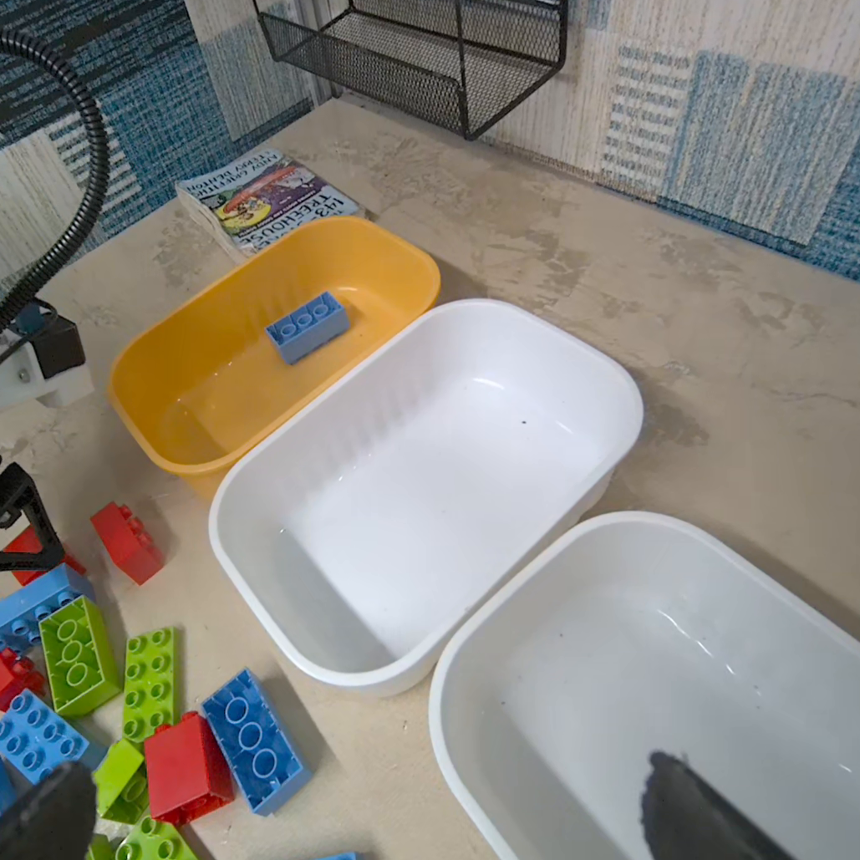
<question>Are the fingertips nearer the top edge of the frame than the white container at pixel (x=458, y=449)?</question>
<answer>No.</answer>
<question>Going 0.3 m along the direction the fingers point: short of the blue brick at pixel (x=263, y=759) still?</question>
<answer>no</answer>
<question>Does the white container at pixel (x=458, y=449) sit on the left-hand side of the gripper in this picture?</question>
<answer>no</answer>
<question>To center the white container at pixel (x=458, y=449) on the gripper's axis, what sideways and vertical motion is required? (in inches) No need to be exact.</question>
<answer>It's 3 in right and 3 in down in the gripper's frame.</answer>
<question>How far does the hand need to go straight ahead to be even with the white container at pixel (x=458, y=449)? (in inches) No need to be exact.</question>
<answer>The white container at pixel (x=458, y=449): 12 in.</answer>
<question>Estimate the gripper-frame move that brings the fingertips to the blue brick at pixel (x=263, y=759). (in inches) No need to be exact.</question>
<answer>The hand-frame displacement from the fingertips to the blue brick at pixel (x=263, y=759) is 2 in left, 7 in down and 6 in forward.</answer>
